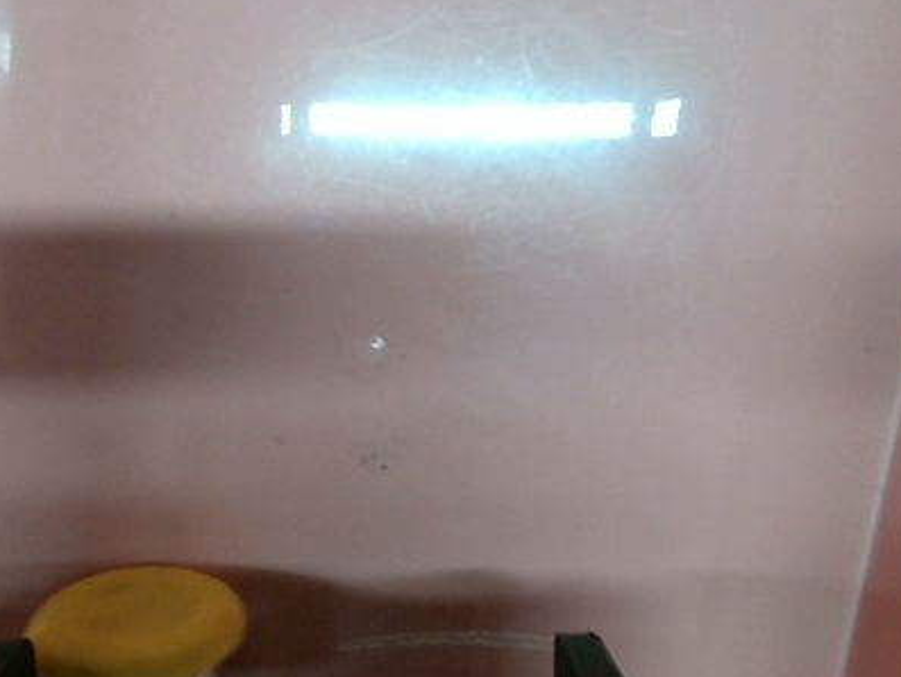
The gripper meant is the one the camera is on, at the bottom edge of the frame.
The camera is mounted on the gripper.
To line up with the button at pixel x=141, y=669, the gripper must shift left.
